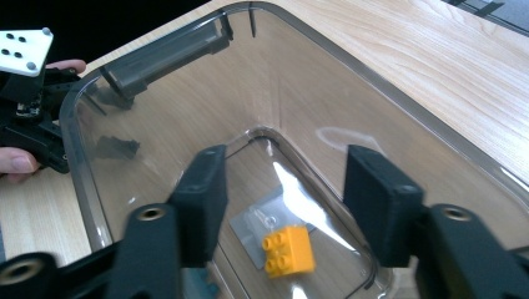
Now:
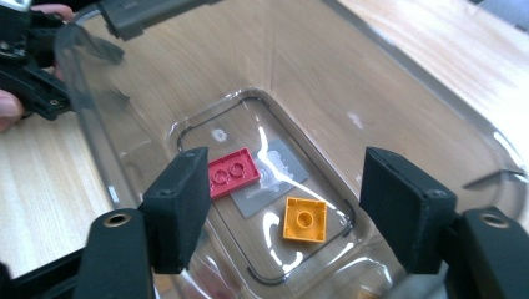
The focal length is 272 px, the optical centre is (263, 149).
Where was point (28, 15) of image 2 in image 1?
[40, 78]
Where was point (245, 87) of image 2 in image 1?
[254, 126]
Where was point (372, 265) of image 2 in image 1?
out of view
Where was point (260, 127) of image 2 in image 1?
[270, 168]
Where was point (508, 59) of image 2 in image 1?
out of view
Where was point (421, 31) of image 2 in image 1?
[435, 54]
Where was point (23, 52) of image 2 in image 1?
[38, 111]
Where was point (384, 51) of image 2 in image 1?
[394, 101]
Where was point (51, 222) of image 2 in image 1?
hidden
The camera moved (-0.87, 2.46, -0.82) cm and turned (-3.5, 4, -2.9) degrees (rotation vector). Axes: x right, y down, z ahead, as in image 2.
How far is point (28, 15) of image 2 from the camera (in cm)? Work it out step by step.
Same point in image 1: (40, 78)
Lens distortion: small
Without the rotation = (40, 78) rotated by (3.5, -4, 2.9) degrees = (6, 42)
Parallax in y = 42 - 15 = 27 px
Pixels from centre = 42 - 149 = -107 px
Depth = (focal length * move down - pixels from centre * move ahead) / parallax = (272 * 2.46 - (-107) * (-0.82)) / 27 = (669.12 - 87.74) / 27 = 581.38 / 27 = 21.5 cm
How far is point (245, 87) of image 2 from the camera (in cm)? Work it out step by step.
Same point in image 1: (254, 126)
Lens distortion: small
Without the rotation = (254, 126) rotated by (3.5, -4, 2.9) degrees = (236, 108)
Parallax in y = 108 - 87 = 21 px
Pixels from centre = 108 - 149 = -41 px
Depth = (focal length * move down - pixels from centre * move ahead) / parallax = (272 * 2.46 - (-41) * (-0.82)) / 21 = (669.12 - 33.62) / 21 = 635.5 / 21 = 30.3 cm
